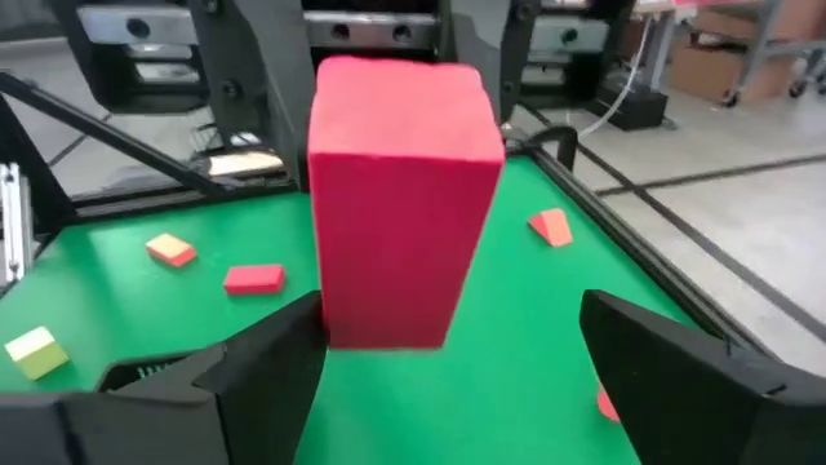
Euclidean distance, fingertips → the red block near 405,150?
Roughly 2.3 inches.
